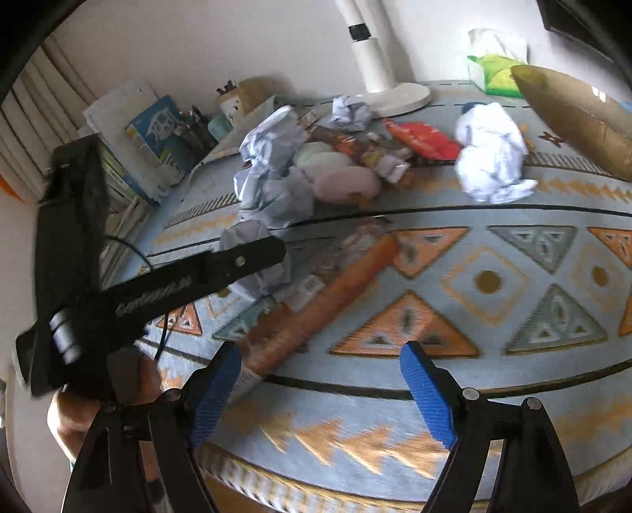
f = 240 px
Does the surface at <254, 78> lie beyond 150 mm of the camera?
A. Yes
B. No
A
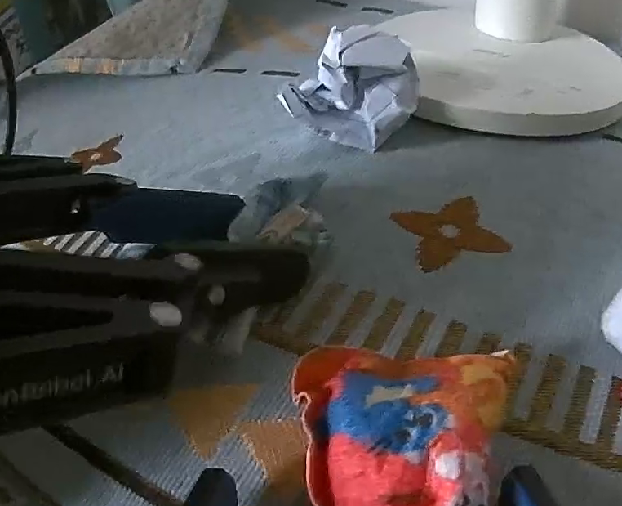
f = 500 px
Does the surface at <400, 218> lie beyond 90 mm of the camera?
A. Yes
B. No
A
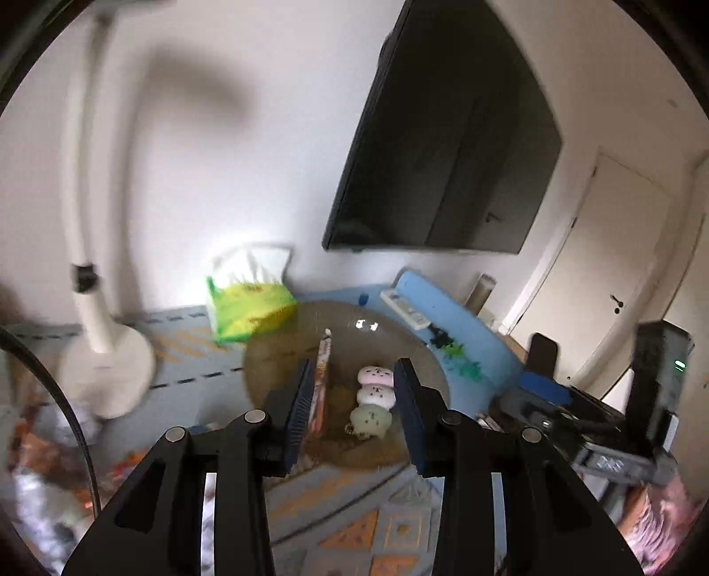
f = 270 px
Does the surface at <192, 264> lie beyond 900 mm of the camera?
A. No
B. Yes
A
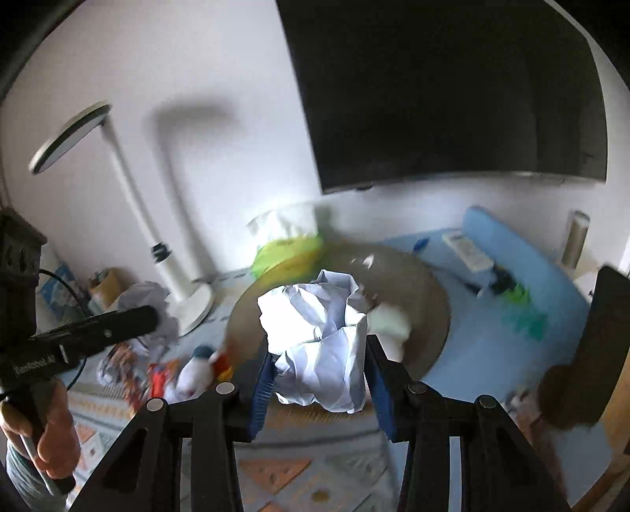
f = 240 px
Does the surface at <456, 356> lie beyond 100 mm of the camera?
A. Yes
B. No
A
